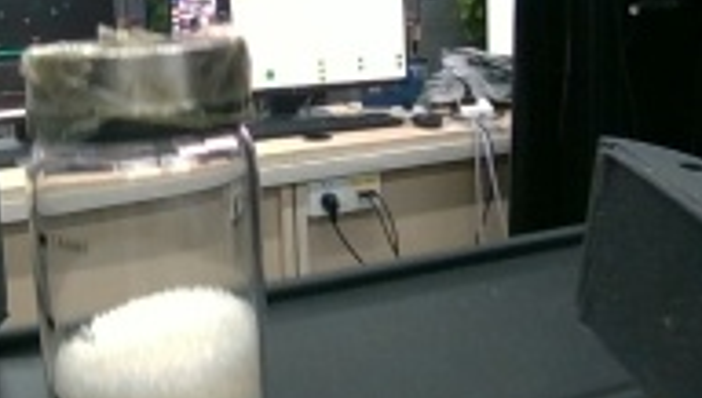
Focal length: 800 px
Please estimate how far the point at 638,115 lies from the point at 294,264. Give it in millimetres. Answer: About 675 mm, straight-line.
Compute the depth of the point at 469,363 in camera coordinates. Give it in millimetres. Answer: Around 239 mm.
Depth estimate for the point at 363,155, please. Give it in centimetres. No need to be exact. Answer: It's about 158 cm away.
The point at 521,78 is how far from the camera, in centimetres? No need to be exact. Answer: Estimated at 133 cm.
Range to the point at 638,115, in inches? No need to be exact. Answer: Its depth is about 52 in.
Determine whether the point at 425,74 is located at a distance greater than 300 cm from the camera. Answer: Nope.
